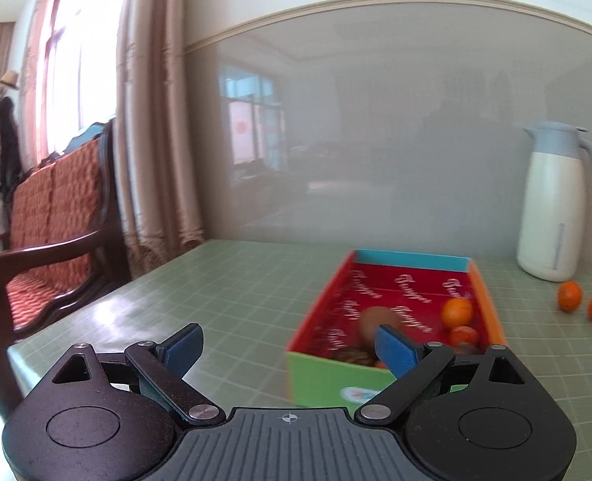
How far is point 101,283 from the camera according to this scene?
0.699 meters

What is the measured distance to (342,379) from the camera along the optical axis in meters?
0.181

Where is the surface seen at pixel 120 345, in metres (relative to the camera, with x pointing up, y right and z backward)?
(-0.122, -0.209, -0.285)

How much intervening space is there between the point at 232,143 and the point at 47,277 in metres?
1.001

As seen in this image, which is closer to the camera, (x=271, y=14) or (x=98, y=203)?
(x=271, y=14)

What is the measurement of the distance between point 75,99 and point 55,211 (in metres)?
0.670

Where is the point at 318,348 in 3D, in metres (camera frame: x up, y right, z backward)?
(-0.100, 0.021, -0.260)

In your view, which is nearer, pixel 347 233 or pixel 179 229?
pixel 347 233

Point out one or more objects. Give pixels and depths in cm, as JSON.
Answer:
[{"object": "glossy wall", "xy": [369, 143], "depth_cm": 54.8}]

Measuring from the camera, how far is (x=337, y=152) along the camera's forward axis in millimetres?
579

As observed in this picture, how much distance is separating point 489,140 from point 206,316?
573 mm

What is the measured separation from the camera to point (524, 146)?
415mm

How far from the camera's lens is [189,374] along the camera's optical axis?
0.248 m

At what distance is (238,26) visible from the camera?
57.3 centimetres

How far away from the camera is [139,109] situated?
0.576m

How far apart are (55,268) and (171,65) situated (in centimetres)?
86.1

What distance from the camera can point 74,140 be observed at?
85.1 centimetres

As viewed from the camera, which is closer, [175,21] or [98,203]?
[175,21]
